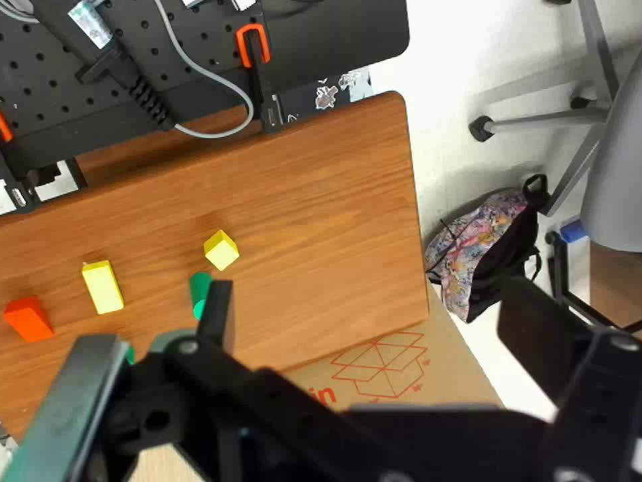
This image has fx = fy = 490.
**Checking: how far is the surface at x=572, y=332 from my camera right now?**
0.124 metres

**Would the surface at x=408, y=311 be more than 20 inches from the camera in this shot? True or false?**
True

